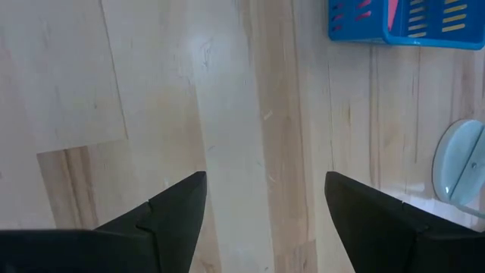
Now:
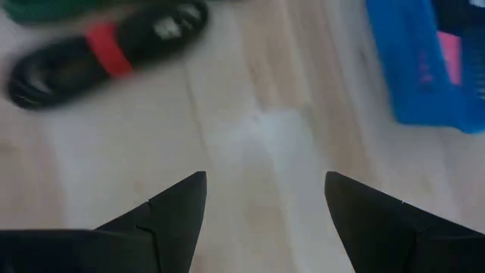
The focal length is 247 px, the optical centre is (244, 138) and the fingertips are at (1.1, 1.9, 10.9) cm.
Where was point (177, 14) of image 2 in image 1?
out of view
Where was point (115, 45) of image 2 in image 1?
out of view
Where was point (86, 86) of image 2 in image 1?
out of view
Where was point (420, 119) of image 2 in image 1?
[353, 33]
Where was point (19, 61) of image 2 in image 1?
out of view
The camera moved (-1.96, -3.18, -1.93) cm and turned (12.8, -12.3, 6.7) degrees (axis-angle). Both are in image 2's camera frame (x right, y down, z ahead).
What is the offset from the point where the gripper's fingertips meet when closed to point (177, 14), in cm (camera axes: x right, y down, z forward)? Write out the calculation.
Match in image 1: out of view, so can't triangulate
Depth ≈ 15.7 cm
Right of the camera = (x - centre x) × depth / focal length = (177 - 244) × 15.7 / 247 = -4.3 cm
Down from the camera = (y - centre y) × depth / focal length = (14 - 138) × 15.7 / 247 = -7.9 cm
Offset = (right, down, depth) - fingertips = (-4.3, -7.9, 15.7) - (1.1, 1.9, 10.9) = (-5.4, -9.8, 4.8) cm
Between the fingers? no
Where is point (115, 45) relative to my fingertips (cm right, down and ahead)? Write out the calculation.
Match in image 1: out of view, so can't triangulate
Depth ≈ 14.5 cm
Right of the camera = (x - centre x) × depth / focal length = (115 - 244) × 14.5 / 247 = -7.6 cm
Down from the camera = (y - centre y) × depth / focal length = (45 - 138) × 14.5 / 247 = -5.5 cm
Offset = (right, down, depth) - fingertips = (-7.6, -5.5, 14.5) - (1.1, 1.9, 10.9) = (-8.7, -7.4, 3.6) cm
Between the fingers? no
